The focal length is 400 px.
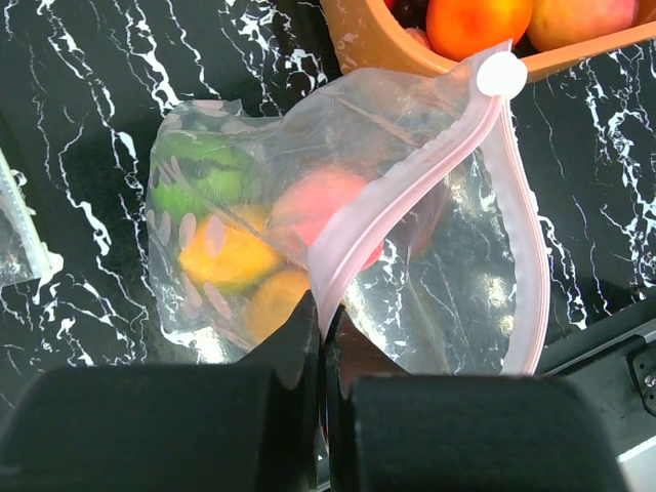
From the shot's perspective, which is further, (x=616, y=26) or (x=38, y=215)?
(x=38, y=215)

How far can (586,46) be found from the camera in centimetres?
25.1

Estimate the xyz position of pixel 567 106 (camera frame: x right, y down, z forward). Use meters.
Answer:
(0.264, -0.160, 0.439)

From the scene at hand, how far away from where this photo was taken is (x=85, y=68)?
0.360 meters

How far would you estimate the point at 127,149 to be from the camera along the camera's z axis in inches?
14.51

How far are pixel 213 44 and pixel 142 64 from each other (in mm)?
68

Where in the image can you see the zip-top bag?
[204,173]

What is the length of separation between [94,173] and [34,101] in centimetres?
8.0

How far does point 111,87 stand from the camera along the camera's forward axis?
1.194 ft

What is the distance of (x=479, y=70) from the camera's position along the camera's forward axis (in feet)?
0.471

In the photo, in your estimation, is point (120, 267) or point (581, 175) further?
point (581, 175)

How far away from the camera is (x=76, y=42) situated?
0.357 m

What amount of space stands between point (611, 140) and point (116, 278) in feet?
1.798

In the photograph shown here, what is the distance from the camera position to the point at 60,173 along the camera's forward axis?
360mm

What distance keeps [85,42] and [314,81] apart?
0.210m

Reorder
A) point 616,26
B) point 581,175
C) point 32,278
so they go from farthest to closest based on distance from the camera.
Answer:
point 581,175, point 32,278, point 616,26

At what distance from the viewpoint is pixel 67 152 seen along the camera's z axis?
1.182 feet

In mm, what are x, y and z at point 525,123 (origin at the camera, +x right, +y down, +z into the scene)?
(213, -138, 432)
